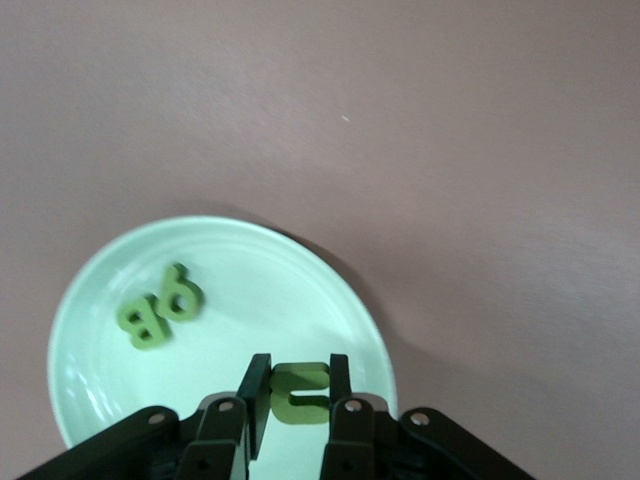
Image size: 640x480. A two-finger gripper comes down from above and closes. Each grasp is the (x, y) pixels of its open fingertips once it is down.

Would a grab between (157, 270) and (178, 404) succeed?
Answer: No

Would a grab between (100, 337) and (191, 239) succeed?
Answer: No

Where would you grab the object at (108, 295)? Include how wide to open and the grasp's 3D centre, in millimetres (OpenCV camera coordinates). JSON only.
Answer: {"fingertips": [[161, 208], [185, 349]], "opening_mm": 85, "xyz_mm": [-88, 21, 228]}

